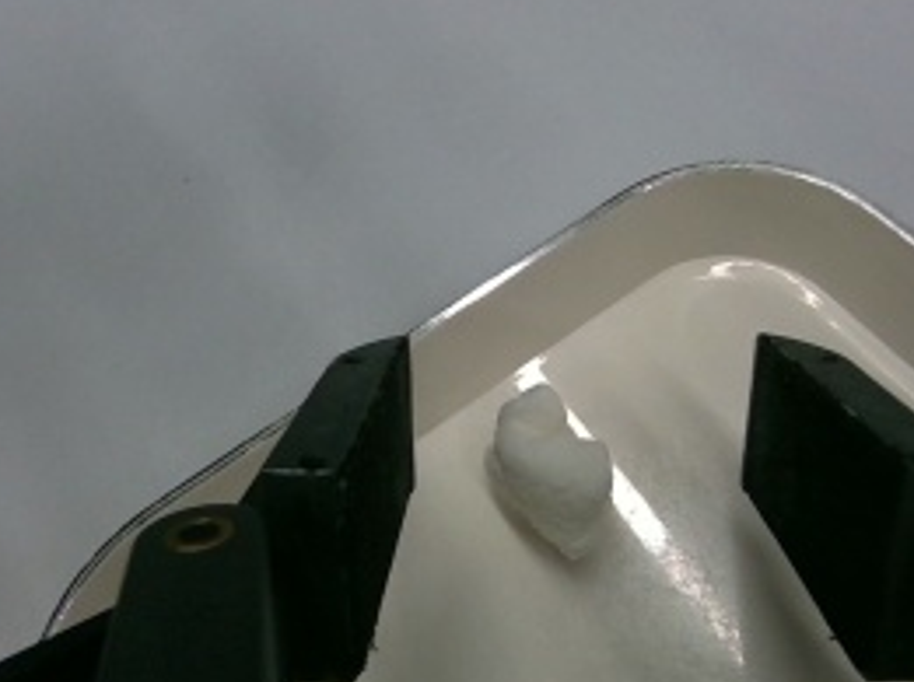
I'd like the distance from the camera to the shallow white tray at pixel (649, 652).
a. 11.0 cm
b. 7.6 cm
a
How far apart, point to point, are the shallow white tray at pixel (649, 652) and the white marshmallow at pixel (551, 466)?
a. 3.2 cm
b. 5.7 cm
a
Length of the white marshmallow at pixel (551, 466)?
2.1 cm
What's the depth to the white marshmallow at pixel (551, 466)?
a. 10.5 cm
b. 19.1 cm
c. 5.8 cm
a
